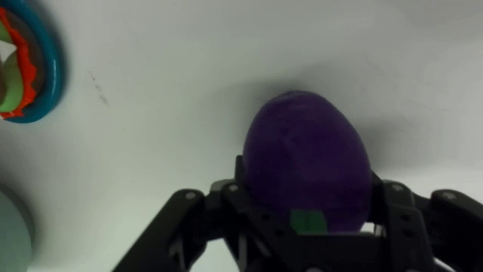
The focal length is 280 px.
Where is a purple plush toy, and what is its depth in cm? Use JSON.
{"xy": [306, 150], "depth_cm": 12.9}
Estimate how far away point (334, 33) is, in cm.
15.2
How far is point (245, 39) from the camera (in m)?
0.164
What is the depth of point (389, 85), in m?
0.154
